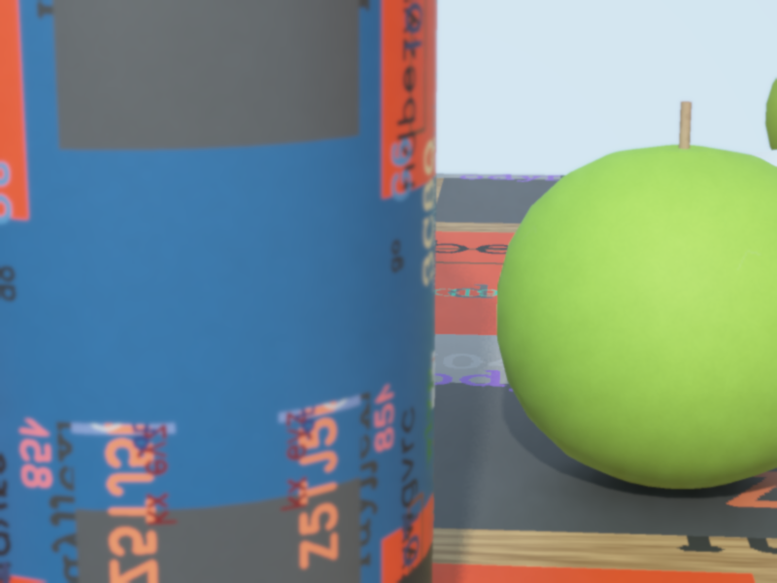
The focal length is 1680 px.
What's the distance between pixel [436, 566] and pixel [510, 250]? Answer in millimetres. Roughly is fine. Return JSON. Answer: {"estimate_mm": 77}
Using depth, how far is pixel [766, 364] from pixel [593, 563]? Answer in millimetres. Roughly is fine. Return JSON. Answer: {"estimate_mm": 53}
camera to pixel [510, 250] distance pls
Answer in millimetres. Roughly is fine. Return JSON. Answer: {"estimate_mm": 372}
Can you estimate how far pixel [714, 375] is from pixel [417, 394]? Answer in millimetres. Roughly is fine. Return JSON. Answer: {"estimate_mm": 130}
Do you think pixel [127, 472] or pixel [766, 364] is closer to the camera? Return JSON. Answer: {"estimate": "pixel [127, 472]"}
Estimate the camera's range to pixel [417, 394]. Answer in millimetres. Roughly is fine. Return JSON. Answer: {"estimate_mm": 225}
